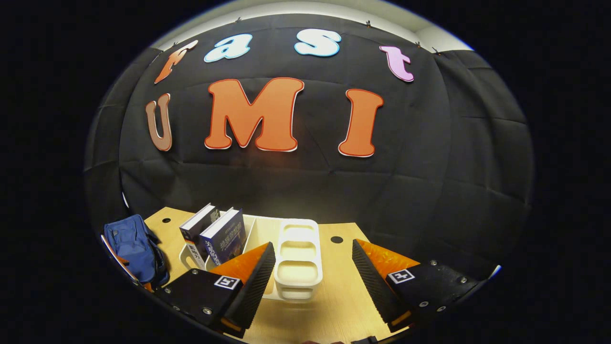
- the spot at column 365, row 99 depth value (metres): 0.450
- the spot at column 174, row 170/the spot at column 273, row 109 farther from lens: spot at column 174, row 170
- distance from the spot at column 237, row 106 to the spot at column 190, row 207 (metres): 0.578
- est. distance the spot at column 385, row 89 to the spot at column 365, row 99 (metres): 0.117
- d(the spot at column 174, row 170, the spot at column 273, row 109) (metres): 0.547
